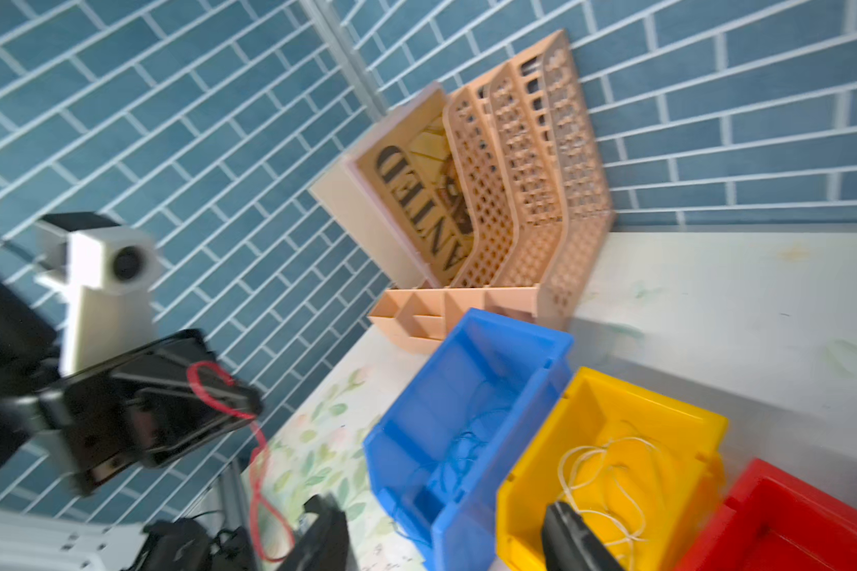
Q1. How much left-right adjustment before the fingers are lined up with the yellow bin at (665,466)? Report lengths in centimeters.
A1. For the yellow bin at (665,466): 21.1 centimeters right.

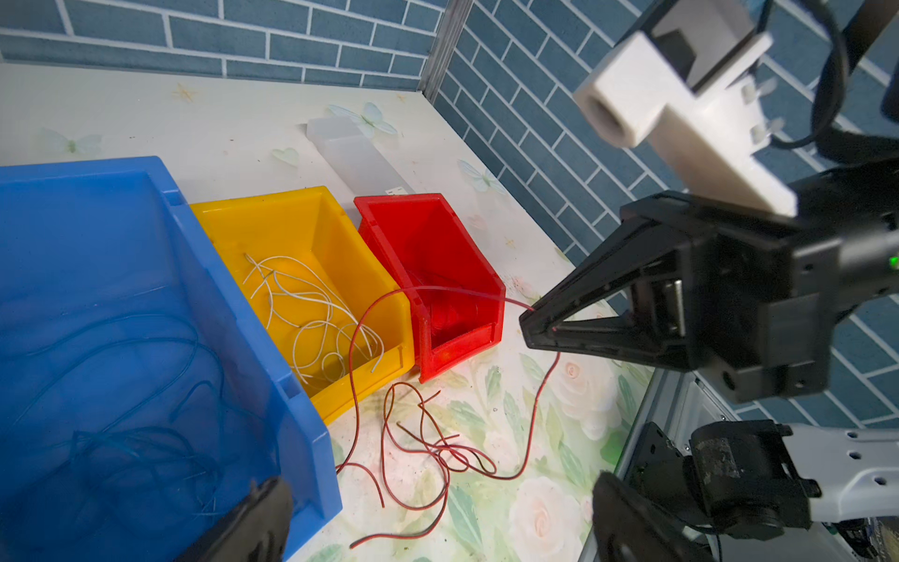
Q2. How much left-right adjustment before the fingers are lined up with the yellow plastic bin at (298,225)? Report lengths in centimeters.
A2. For the yellow plastic bin at (298,225): 13.6 centimeters left.

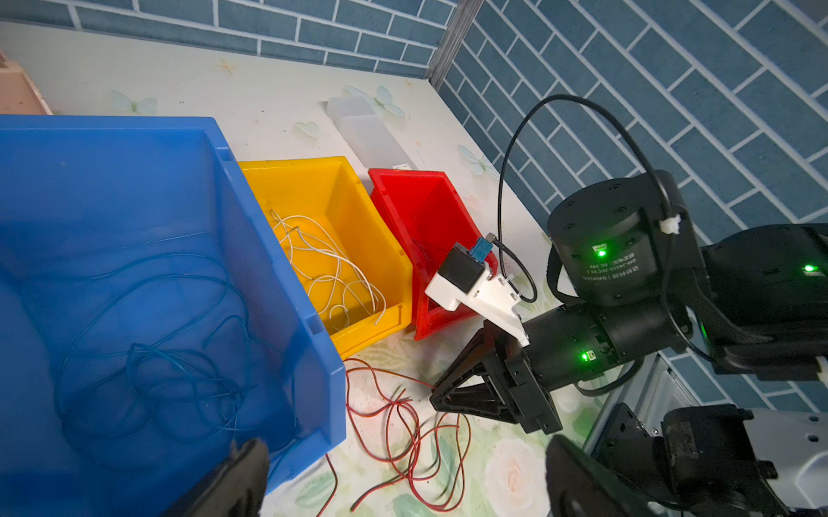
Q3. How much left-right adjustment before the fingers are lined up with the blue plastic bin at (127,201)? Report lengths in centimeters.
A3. For the blue plastic bin at (127,201): 20.6 centimeters left.

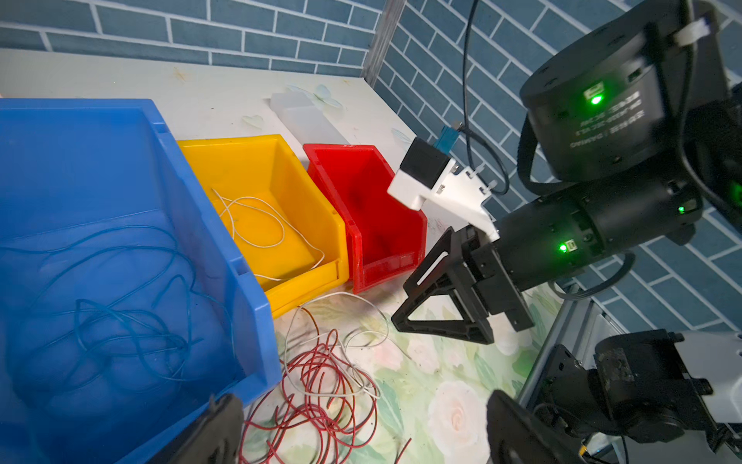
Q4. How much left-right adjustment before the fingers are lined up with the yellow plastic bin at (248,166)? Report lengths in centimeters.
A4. For the yellow plastic bin at (248,166): 13.4 centimeters left.

